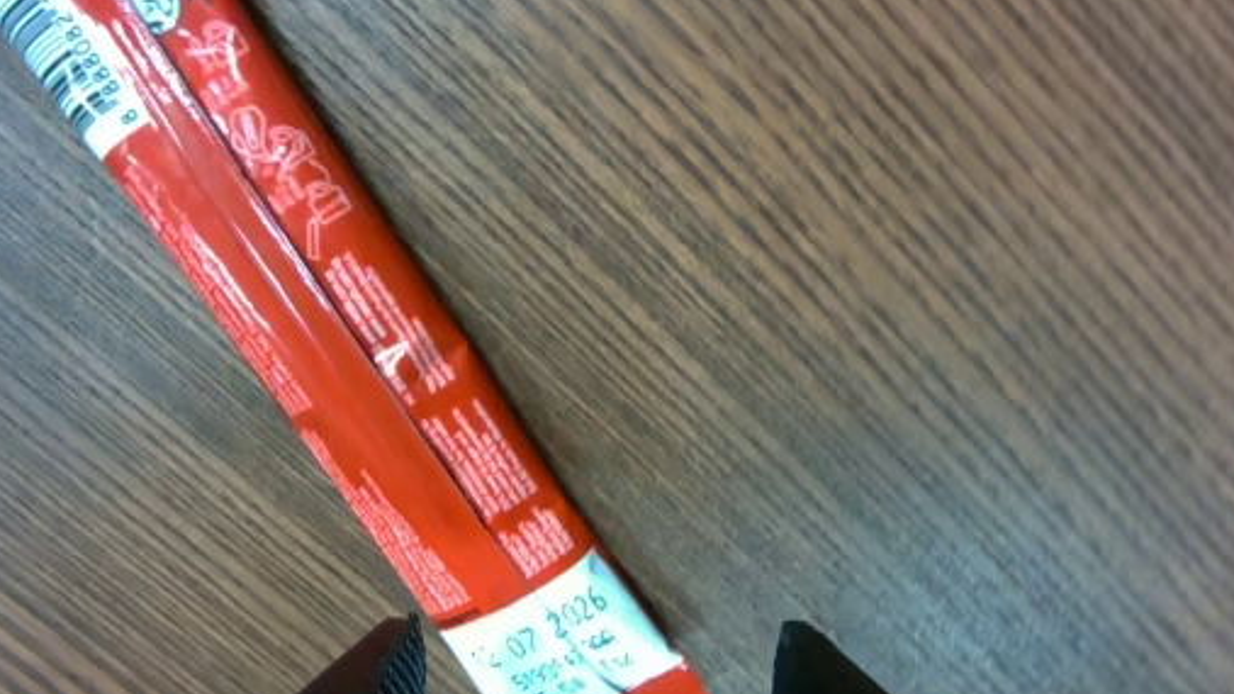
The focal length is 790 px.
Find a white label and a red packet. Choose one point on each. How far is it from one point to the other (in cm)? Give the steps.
White label: pixel (568, 648), depth: about 12.2 cm
Red packet: pixel (113, 6), depth: about 10.1 cm
Offset across the image: about 10.7 cm
Depth offset = 12.2 - 10.1 = 2.1 cm
Total distance = sqrt(offset across the image^2 + depth offset^2) = sqrt(10.7^2 + 2.1^2) = 10.9 cm
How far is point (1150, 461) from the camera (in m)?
0.121
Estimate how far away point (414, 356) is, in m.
0.112
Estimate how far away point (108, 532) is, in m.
0.130
